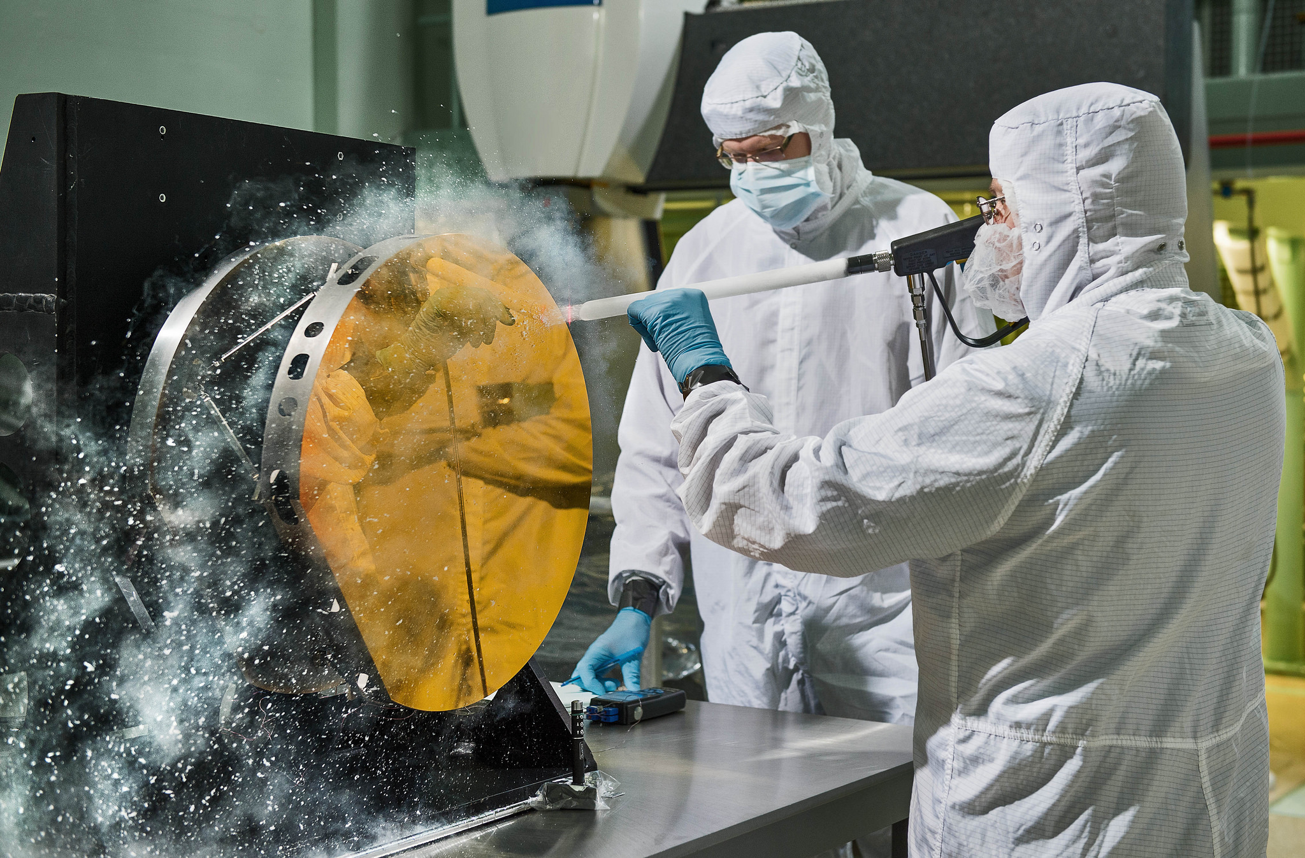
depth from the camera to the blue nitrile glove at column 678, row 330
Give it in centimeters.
198.8
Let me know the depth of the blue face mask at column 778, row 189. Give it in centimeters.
248.9
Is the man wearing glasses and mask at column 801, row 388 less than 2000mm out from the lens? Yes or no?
No
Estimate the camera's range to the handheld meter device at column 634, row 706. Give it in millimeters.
2188
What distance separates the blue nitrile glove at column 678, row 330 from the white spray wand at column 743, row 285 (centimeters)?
14.7
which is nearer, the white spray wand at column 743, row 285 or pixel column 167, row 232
pixel column 167, row 232
